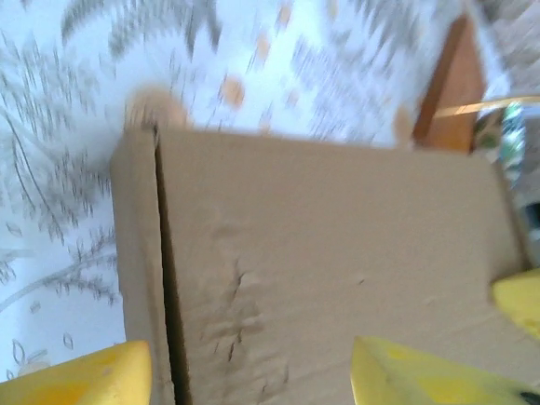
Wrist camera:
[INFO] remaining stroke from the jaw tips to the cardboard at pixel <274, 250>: 6.4 centimetres
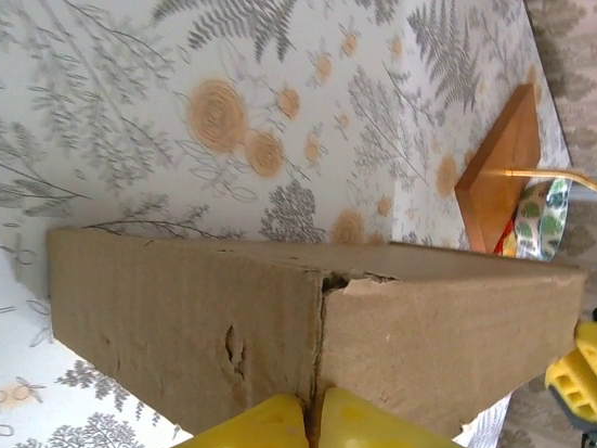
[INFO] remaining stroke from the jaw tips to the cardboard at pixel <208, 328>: 2.7 centimetres
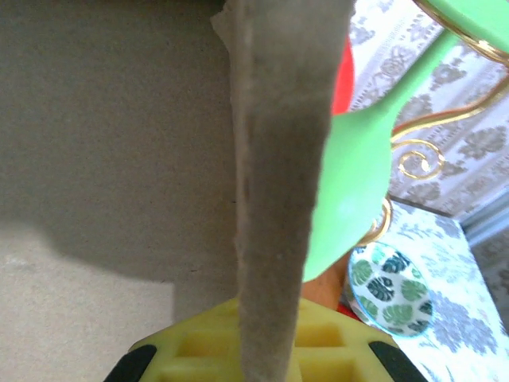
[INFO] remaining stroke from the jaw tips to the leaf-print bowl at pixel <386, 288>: 26.2 centimetres
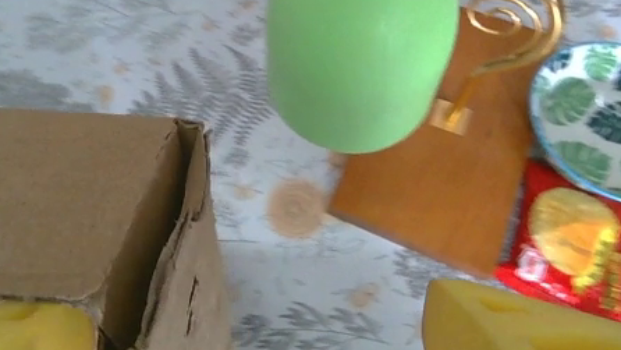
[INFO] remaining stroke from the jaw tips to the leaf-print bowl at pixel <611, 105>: 30.4 centimetres
